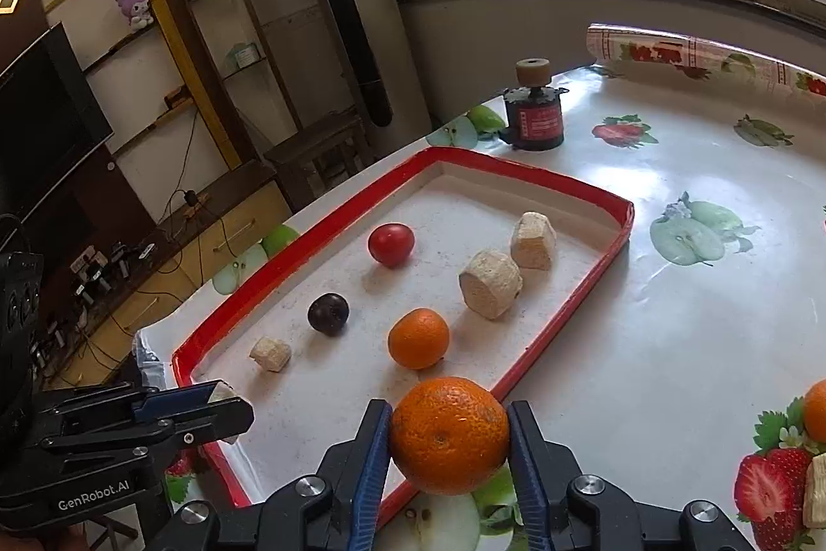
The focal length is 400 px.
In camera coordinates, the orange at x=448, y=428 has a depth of 103 millimetres.
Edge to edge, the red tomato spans 33 millimetres.
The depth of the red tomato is 277 millimetres.
